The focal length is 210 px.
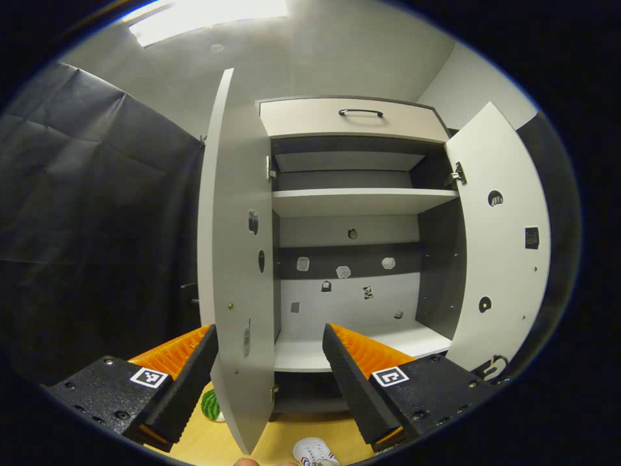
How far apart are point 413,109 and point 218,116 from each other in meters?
0.58

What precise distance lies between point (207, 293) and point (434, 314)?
2.083ft

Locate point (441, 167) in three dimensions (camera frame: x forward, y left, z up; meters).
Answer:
(0.495, -0.396, 0.211)

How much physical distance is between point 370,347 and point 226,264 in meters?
0.15

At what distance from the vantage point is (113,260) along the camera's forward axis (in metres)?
0.40

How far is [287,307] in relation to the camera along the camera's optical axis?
0.63 meters

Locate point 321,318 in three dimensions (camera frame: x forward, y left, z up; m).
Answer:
(0.621, -0.044, -0.311)

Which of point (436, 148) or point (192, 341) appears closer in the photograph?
point (192, 341)

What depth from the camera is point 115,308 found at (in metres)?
0.38

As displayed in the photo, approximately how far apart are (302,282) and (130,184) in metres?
0.69

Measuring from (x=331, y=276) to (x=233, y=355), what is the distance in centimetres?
47.4

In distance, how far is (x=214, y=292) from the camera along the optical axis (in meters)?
0.16

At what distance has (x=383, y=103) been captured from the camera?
0.47 meters

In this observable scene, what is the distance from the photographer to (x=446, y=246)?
1.656 feet

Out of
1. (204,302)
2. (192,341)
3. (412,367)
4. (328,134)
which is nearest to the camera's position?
(412,367)

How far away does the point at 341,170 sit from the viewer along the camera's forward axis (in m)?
0.67

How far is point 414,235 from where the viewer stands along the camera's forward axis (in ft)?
2.08

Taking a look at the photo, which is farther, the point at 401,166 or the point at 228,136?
the point at 401,166

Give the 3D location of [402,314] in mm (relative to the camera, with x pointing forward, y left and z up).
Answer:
(608, -324, -304)

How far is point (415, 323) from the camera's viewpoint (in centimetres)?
58.4

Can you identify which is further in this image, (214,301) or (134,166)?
(134,166)

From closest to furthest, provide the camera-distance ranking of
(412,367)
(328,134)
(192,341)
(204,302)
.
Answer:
(412,367)
(192,341)
(204,302)
(328,134)

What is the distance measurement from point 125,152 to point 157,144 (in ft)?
0.58
